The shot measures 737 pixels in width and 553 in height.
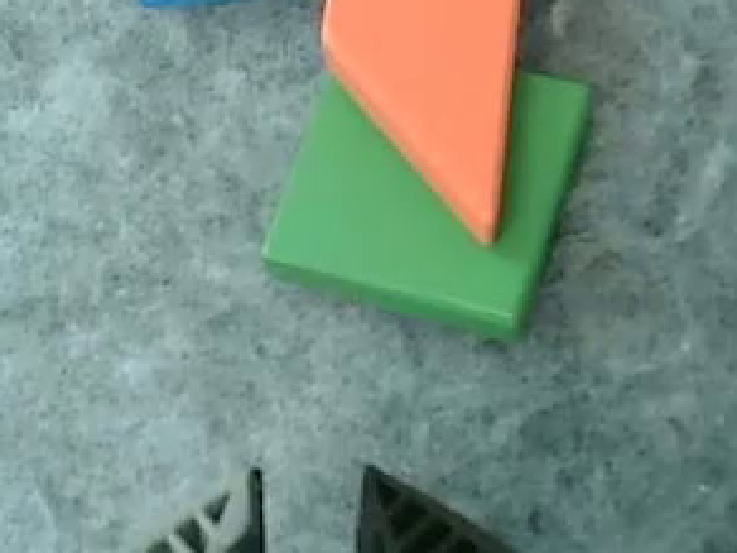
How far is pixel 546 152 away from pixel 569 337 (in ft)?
0.07

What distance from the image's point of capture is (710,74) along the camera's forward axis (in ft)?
0.47

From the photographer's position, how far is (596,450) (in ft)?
0.45

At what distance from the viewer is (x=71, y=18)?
153 millimetres

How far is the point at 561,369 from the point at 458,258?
0.02 meters

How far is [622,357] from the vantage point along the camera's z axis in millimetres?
137

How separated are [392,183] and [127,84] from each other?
3.8 centimetres

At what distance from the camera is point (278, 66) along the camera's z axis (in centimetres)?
14.8

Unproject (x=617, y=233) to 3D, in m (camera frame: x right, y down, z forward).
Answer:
(0.030, -0.005, 0.140)

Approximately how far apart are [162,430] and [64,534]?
18mm

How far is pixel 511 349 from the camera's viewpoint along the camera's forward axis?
14.0cm

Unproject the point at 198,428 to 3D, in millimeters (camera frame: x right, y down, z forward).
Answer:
(-21, 19, 143)

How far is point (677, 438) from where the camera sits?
0.444 ft

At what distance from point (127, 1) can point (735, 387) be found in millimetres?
92

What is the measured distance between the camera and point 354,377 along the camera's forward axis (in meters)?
0.14

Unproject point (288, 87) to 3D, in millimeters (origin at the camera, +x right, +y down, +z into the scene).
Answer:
(-10, -24, 148)

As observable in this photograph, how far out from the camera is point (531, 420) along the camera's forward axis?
13.8 centimetres
